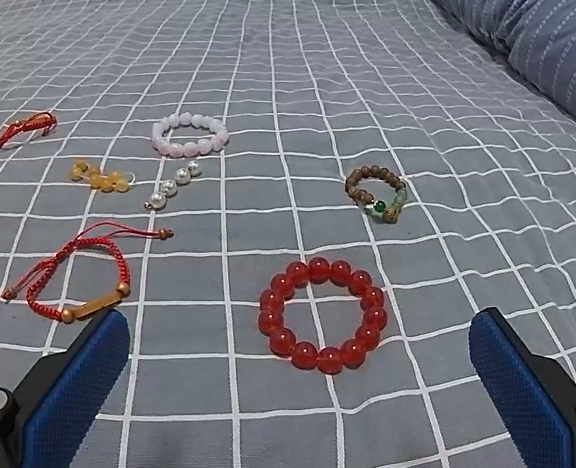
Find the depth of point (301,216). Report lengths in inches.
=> Close to 11.1 inches.
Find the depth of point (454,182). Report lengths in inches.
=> Close to 12.9 inches.
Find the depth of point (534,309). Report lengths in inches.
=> Close to 9.0 inches.
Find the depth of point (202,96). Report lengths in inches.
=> Close to 16.8 inches.
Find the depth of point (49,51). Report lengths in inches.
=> Close to 22.0 inches.
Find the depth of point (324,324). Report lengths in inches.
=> Close to 9.0 inches.
